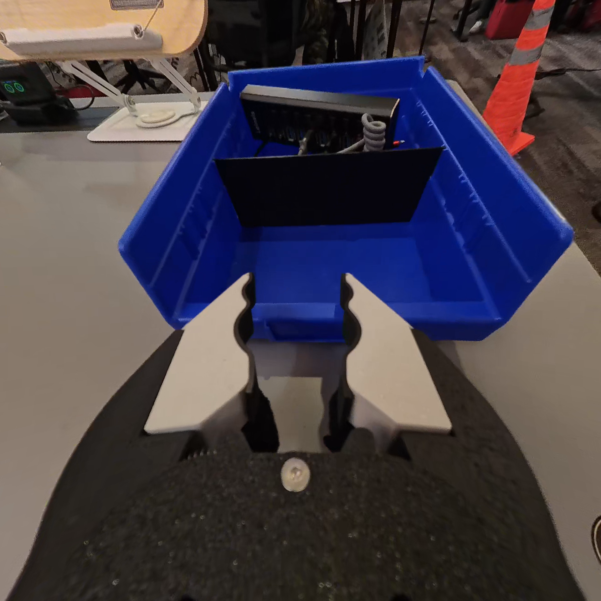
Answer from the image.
In camera coordinates, the dark divider at (325, 185) has a depth of 9.2 inches.
The distance of the black usb hub at (318, 104) from the glossy blue bin at (162, 227) is about 7.8 inches.
The distance from the camera to the black usb hub at (318, 104) is 9.6 inches.
From the lens, the surface at (81, 309) is about 9.3 inches away.
Depth-wise, of the surface at (247, 195) and the glossy blue bin at (162, 227), the nearer is the glossy blue bin at (162, 227).
Seen from the camera, the surface at (486, 263) lies at a depth of 6.2 inches.
Of the two, the surface at (319, 88) and the surface at (35, 131), the farther is the surface at (35, 131).
The depth of the surface at (575, 19) is 111.6 inches.
